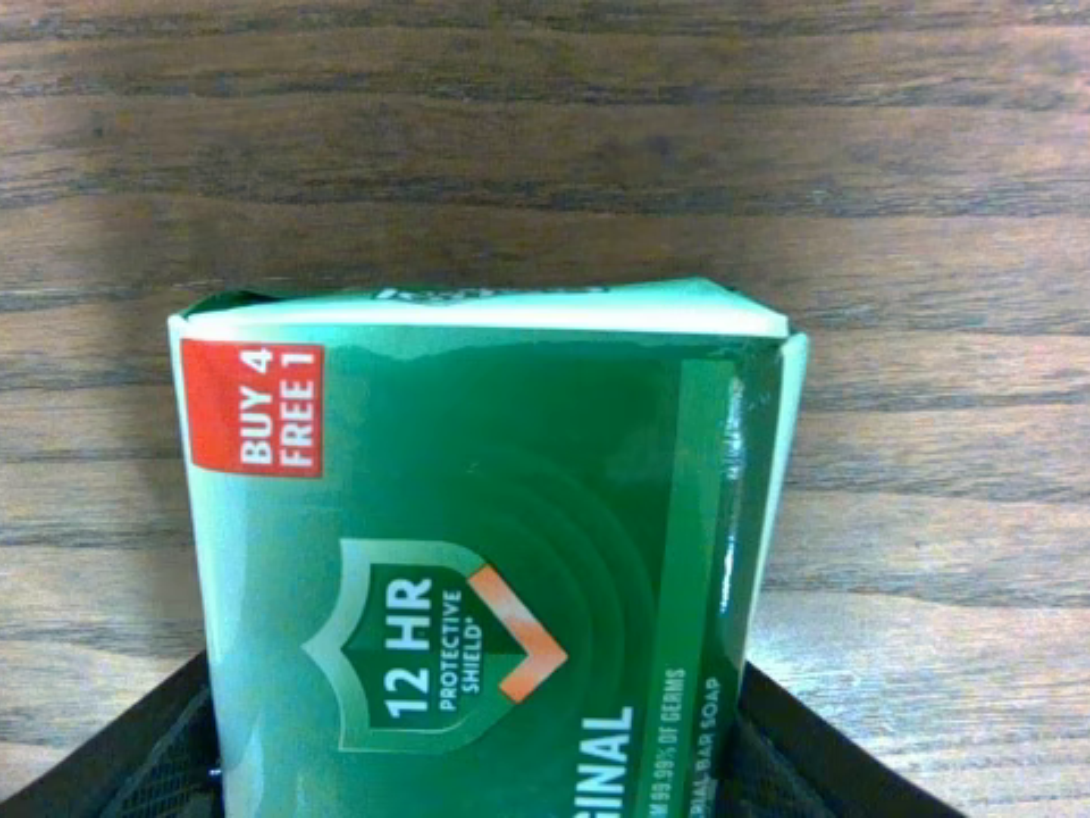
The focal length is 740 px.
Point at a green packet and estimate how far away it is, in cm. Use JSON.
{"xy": [484, 457], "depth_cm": 6.2}
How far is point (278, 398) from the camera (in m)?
0.06
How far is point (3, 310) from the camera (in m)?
0.09
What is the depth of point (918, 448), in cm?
8.9
